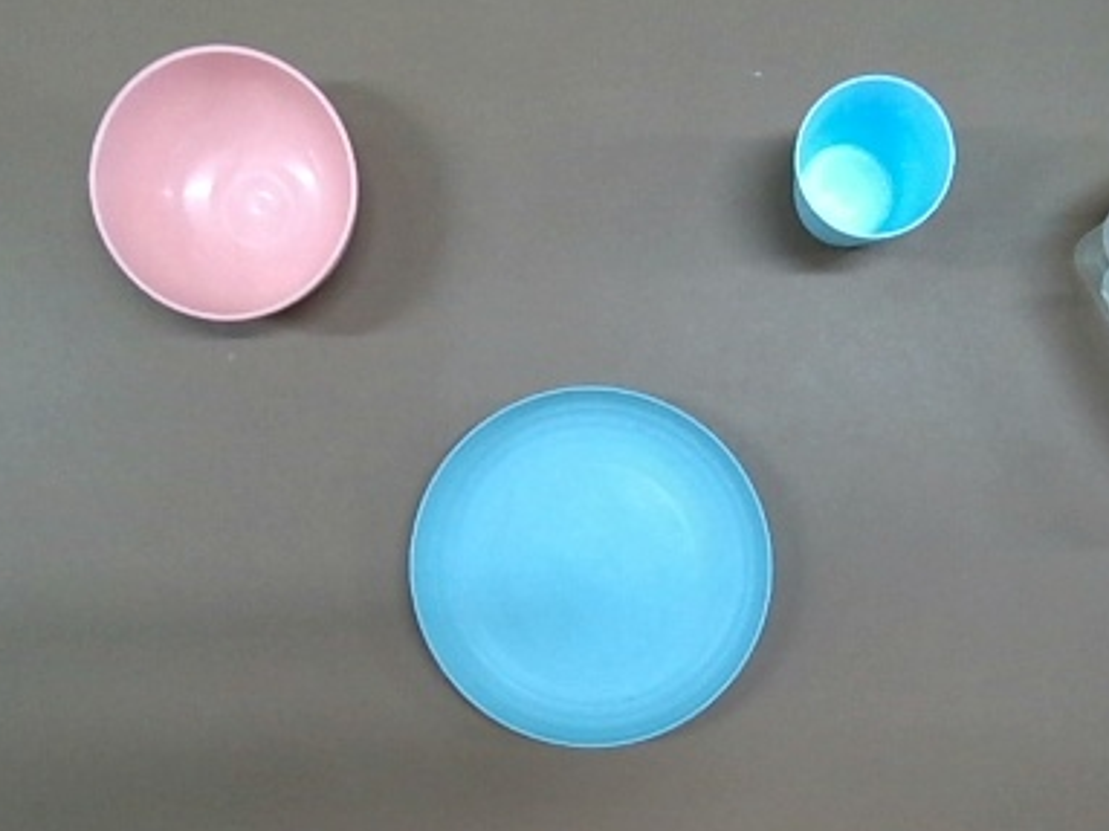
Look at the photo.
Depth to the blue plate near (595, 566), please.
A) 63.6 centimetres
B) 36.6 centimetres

A

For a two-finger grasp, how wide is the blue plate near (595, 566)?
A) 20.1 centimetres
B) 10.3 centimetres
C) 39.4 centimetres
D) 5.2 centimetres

A

